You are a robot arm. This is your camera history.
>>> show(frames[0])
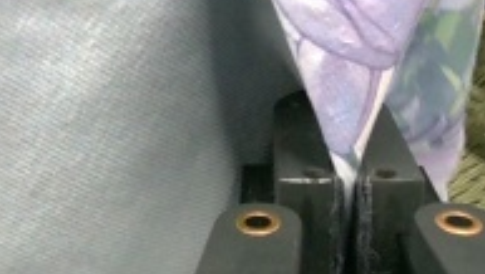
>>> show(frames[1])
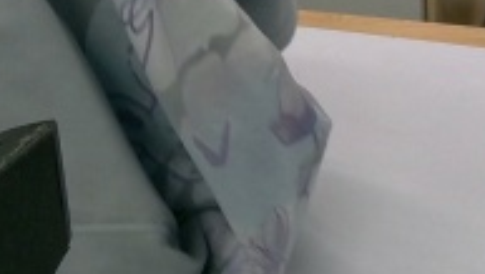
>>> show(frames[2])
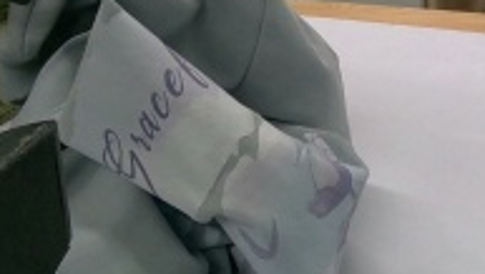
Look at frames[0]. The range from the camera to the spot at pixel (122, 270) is 4.7 inches.
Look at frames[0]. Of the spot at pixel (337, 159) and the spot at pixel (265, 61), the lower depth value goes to the spot at pixel (337, 159).
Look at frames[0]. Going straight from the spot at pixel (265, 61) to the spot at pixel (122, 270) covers 2.1 inches.
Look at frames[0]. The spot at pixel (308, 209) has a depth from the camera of 3.2 inches.
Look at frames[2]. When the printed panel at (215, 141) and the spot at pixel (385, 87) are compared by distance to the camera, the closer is the printed panel at (215, 141).
